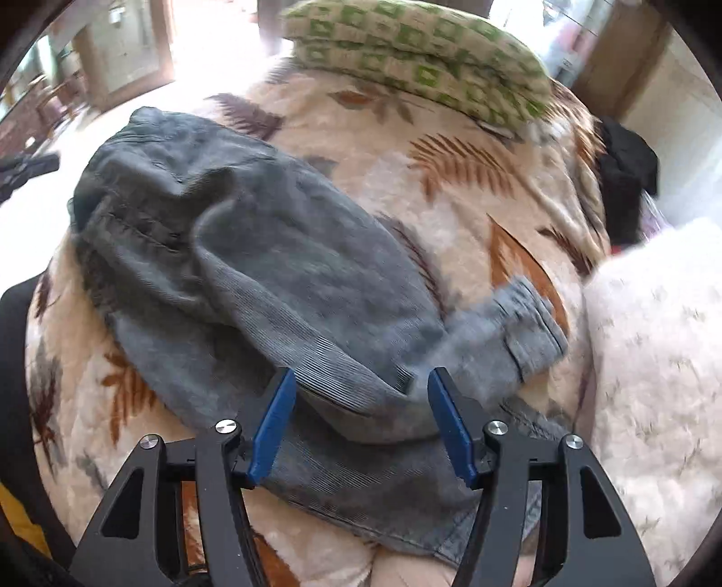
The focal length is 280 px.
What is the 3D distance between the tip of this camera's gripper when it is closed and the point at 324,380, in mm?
33

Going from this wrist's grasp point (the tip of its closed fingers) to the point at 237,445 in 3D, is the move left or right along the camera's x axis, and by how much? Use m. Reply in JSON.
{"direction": "left", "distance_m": 0.037}

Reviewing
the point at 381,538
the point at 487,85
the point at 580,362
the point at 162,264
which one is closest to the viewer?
the point at 381,538

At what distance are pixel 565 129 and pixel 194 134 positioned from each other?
1.972 feet

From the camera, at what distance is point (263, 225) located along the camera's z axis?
0.641ft

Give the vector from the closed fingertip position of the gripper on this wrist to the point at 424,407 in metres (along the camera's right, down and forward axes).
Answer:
(0.039, 0.029, 0.029)

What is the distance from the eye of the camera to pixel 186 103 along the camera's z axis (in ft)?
1.052

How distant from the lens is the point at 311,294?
189mm

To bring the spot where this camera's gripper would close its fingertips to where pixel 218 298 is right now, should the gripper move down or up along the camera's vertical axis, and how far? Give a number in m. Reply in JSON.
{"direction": "up", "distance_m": 0.038}

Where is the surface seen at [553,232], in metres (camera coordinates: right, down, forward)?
(0.254, -0.089, 0.291)

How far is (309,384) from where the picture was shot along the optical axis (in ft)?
0.498

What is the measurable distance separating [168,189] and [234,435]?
0.216 meters

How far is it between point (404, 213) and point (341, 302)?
12.8cm

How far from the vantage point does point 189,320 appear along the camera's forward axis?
18.9 cm

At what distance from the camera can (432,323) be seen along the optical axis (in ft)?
0.644

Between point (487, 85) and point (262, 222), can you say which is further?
point (487, 85)

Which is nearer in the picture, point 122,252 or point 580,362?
point 122,252

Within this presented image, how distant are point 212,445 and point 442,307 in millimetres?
207

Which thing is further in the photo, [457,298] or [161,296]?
[457,298]

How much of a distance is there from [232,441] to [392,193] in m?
0.265

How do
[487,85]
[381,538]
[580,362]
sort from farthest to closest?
1. [487,85]
2. [580,362]
3. [381,538]

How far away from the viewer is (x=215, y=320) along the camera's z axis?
0.620 ft

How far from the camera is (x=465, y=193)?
0.944 feet

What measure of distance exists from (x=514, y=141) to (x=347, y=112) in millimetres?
275

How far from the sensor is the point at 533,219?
0.961 ft

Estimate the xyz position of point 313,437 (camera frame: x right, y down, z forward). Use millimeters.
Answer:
(-31, 92, 170)

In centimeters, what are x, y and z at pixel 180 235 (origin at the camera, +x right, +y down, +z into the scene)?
(-14.9, -5.5, 19.2)
